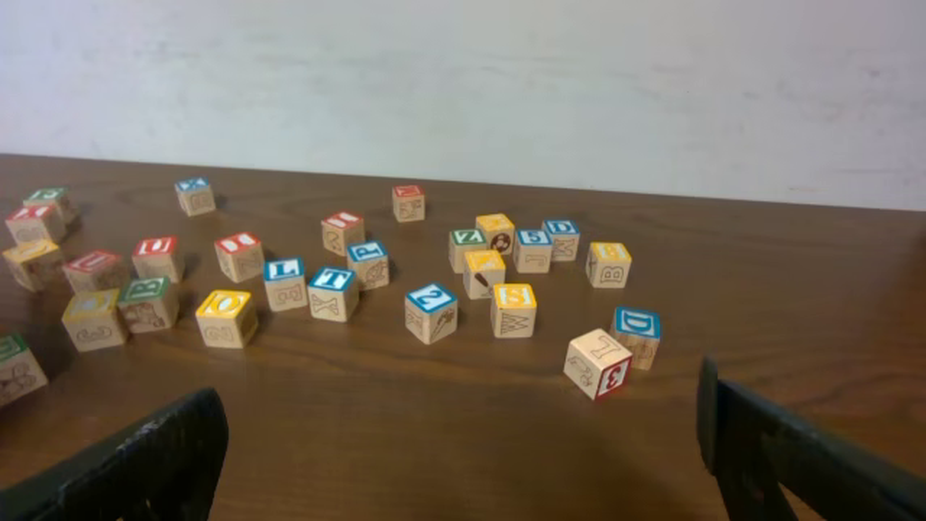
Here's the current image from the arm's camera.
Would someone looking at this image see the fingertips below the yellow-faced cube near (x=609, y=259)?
yes
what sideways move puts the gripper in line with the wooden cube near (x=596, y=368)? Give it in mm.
right 87
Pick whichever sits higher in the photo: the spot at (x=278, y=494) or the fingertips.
the fingertips
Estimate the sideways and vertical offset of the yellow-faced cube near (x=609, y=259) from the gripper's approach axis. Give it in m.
right 0.128, then down 0.098
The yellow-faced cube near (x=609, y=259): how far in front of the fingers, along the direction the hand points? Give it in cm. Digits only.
29.8
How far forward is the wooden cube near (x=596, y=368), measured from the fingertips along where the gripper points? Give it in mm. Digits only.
173
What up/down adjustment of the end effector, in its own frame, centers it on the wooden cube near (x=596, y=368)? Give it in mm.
down 117
